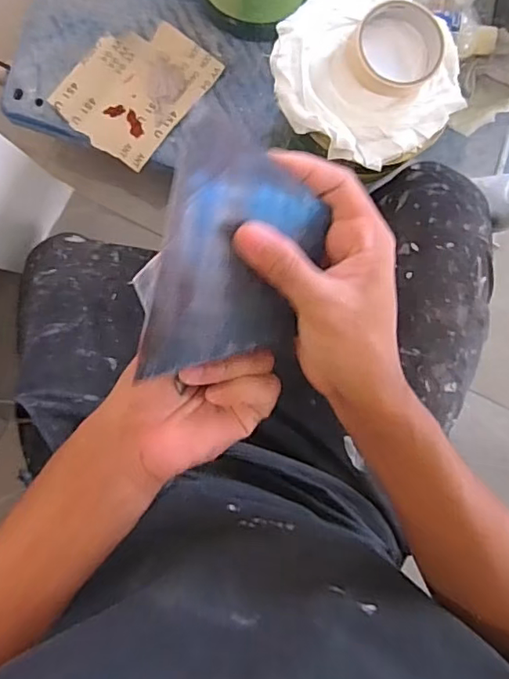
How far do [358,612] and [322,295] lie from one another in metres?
0.205

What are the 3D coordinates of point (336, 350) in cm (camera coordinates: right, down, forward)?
(4.4, 0.3, 30.8)

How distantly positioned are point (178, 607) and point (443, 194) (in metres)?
0.433

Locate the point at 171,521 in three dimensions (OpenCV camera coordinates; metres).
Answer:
(-0.062, 0.126, 0.423)

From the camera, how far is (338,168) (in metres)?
0.303

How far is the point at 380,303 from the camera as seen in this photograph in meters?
0.314

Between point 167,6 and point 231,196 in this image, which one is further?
point 167,6

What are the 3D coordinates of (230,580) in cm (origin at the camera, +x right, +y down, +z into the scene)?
(-1.7, 15.6, 39.9)

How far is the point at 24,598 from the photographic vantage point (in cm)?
34.1

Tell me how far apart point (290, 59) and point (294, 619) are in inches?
18.08

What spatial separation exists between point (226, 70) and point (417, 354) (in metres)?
0.444

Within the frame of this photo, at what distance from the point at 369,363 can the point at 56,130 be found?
0.584 meters

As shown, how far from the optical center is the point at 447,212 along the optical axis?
0.548 m

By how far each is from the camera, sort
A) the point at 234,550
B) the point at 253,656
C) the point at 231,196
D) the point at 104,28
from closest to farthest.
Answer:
the point at 231,196 < the point at 253,656 < the point at 234,550 < the point at 104,28

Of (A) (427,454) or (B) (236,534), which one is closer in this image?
(A) (427,454)

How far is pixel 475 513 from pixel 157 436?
202 millimetres

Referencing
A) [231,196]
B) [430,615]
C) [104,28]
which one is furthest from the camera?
[104,28]

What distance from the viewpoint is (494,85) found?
2.194ft

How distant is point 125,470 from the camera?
1.103 ft

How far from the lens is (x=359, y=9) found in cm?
50.2

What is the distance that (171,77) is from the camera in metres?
0.688

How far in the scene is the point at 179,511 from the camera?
429 millimetres
